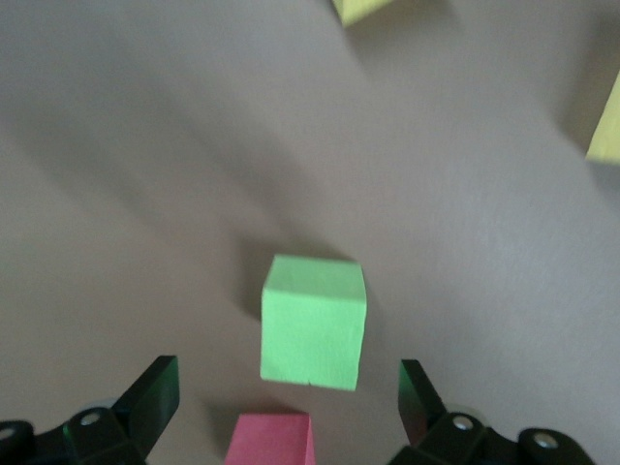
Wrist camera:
longest side of the green block at (313, 295) = 0.08 m
the green block at (313, 295) grasp width = 0.06 m
lens-to-green block at (313, 295) distance = 0.21 m
